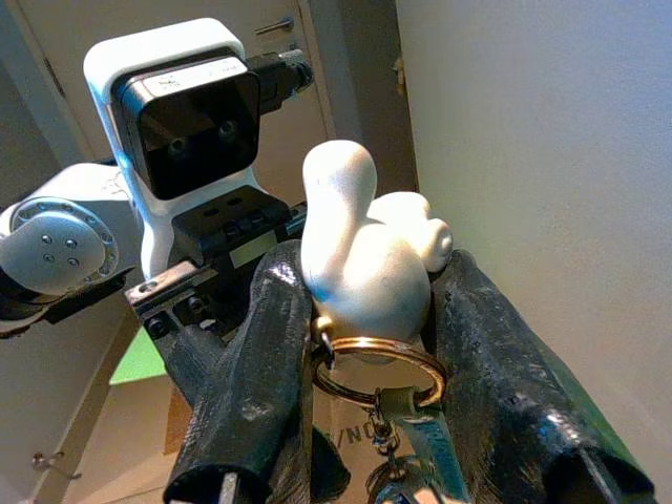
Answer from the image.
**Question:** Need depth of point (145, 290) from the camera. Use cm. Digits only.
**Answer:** 15.6

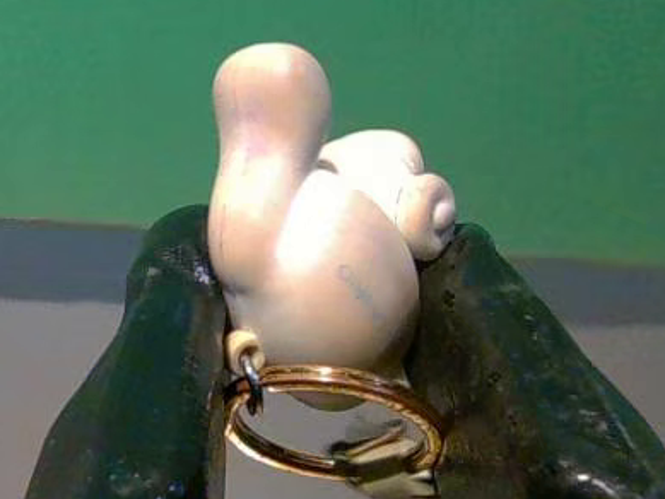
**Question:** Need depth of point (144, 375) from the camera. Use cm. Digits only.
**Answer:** 6.5

